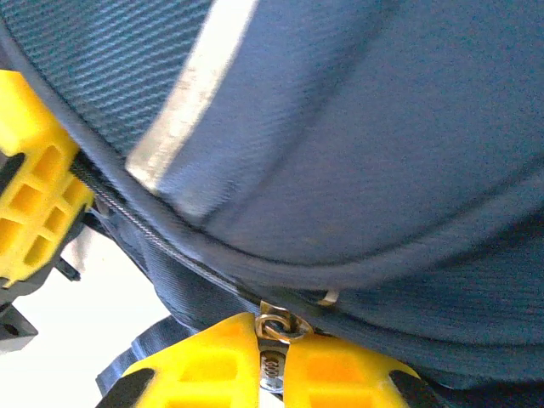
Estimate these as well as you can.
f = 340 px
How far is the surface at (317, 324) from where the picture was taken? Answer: 71mm.
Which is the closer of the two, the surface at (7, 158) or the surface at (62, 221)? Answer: The surface at (7, 158).
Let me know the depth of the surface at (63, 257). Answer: 272mm.
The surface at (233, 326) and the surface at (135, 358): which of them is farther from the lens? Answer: The surface at (135, 358).
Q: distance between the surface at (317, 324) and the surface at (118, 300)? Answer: 214mm.
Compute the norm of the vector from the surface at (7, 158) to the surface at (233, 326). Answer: 68mm.
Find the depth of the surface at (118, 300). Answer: 242mm.
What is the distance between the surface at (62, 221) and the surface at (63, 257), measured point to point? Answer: 192mm.
